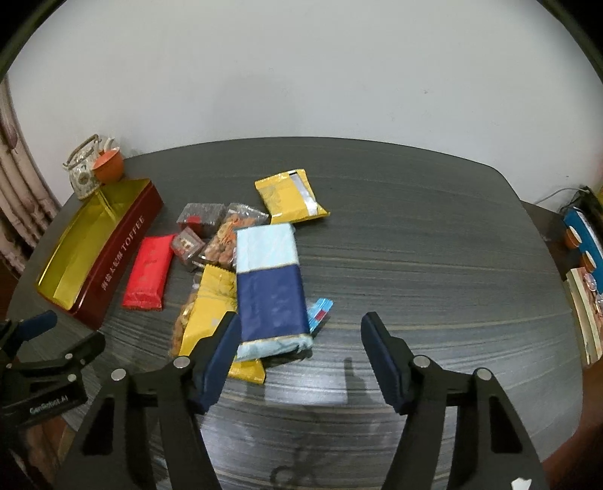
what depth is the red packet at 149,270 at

Approximately 22.6 cm.

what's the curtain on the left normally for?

It's normally used to cover a window or doorway for shade or privacy.

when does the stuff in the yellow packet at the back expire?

Can't tell, no expiry date is readable on it in this photo.

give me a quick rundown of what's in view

A dark grey wood-grain table stands against a pale wall, with a pile of packets and small clear packs towards its left side. An open box with a gold interior and a small ornament are at the far left, and the right side of the tabletop is mostly clear. Black gripper parts show along the bottom edge, and there's a curtain at the left.

